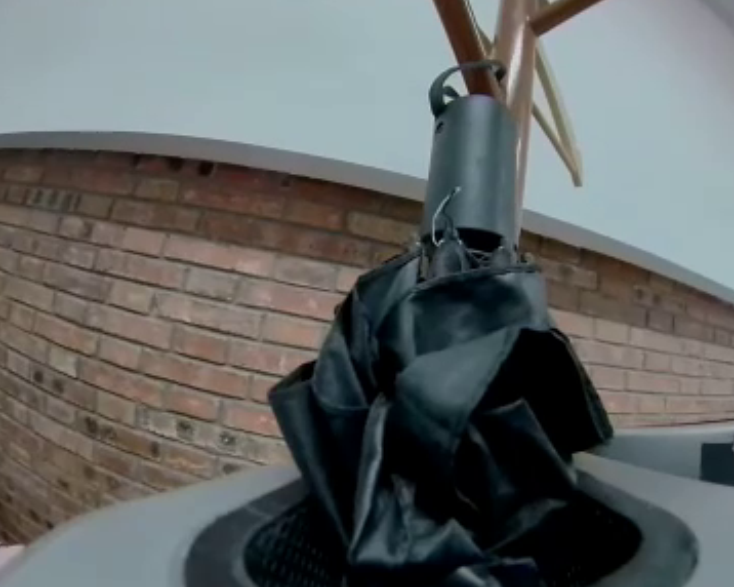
real distance the point at (622,60) to the point at (249,83) ... 886 mm
depth of the point at (349,138) ... 485 mm
camera-to-point at (710,442) distance ... 65 mm
Euclidean the point at (267,337)–the point at (577,191) ... 652 mm
range the point at (710,442) to the point at (349,138) ... 548 mm
